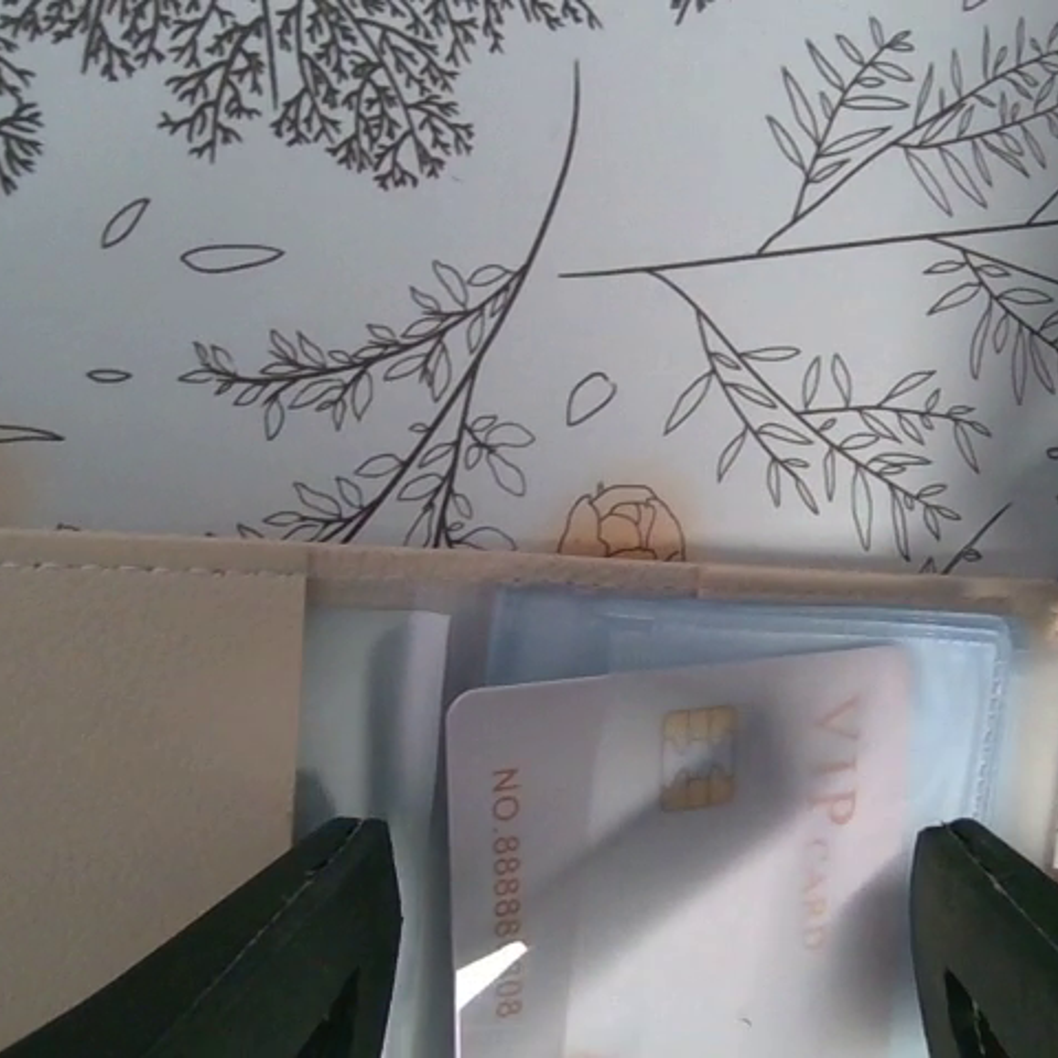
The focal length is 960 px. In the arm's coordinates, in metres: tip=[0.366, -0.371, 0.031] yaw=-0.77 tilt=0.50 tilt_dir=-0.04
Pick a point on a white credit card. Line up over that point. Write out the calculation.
White credit card: pixel (679, 799)
Spot straight below the gripper: (613, 818)
Gap right in the image ≈ 0.009 m
Gap up in the image ≈ 0.001 m
Image right, in the arm's axes = (cos(yaw), sin(yaw)) = (cos(-0.77), sin(-0.77)) = (0.718, -0.696)
Image up, in the arm's axes = (-sin(yaw), cos(yaw)) = (0.696, 0.718)
Move = gap right · image right + gap up · image up = 0.009 · (0.718, -0.696) + 0.001 · (0.696, 0.718) = (0.007, -0.006) m
Goal = tip + move = (0.366, -0.371) + (0.007, -0.006) = (0.373, -0.377) m
Distance to move = √(0.007² + (-0.006)²) = 0.009 m
Lined up to begin with (within 0.02 m)? 0.009 < 0.02, so yes
